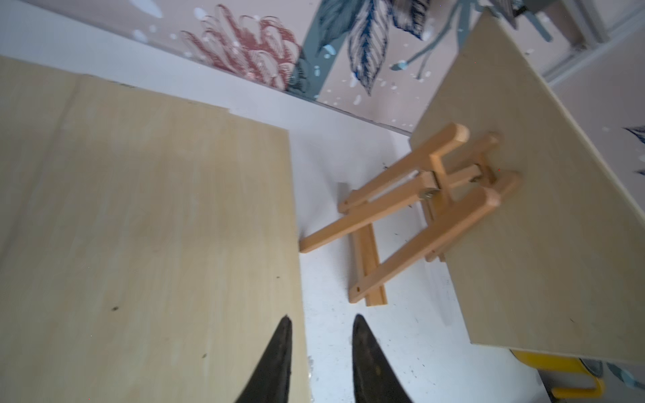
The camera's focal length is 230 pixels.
depth reading for the spot at (153,310): 25 cm.
depth reading for the spot at (226,339): 27 cm.
depth reading for the spot at (419,39): 52 cm.
depth reading for the spot at (140,83): 36 cm.
depth reading for the spot at (90,353): 21 cm.
depth reading for the spot at (334,204): 46 cm.
the spot at (90,353) distance from the spot at (153,310): 5 cm.
point-to-point distance the spot at (226,339)–the spot at (80,148): 29 cm.
